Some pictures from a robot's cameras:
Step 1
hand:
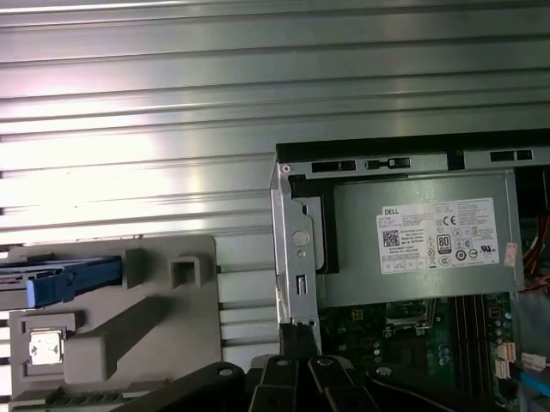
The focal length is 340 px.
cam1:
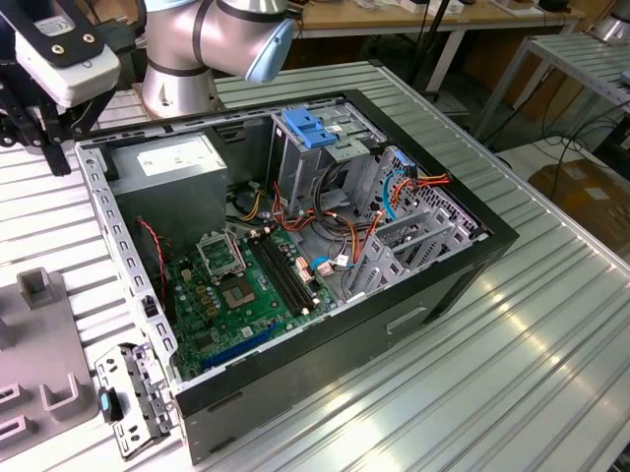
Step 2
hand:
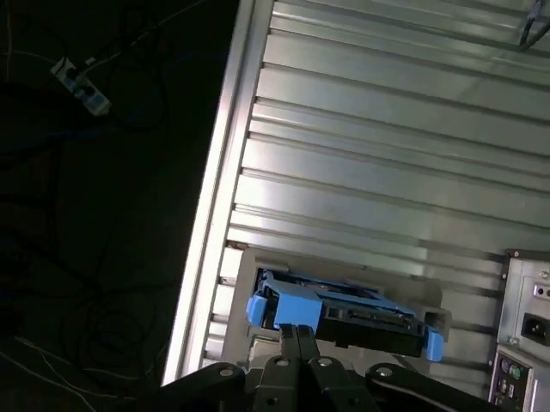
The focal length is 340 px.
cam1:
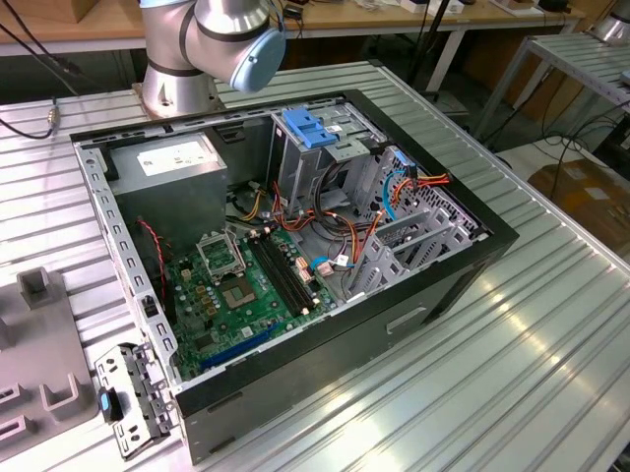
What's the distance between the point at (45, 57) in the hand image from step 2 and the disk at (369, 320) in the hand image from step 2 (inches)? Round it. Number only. 56
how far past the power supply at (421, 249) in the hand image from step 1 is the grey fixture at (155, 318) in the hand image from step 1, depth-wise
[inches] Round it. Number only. 5
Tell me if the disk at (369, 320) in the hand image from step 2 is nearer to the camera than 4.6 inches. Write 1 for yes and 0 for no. 0
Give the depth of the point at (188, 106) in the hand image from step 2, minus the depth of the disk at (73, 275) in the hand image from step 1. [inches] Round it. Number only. 38
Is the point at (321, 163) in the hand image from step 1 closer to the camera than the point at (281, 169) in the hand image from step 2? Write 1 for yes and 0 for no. 1
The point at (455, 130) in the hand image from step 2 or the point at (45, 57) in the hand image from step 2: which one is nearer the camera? point at (455, 130) in the hand image from step 2
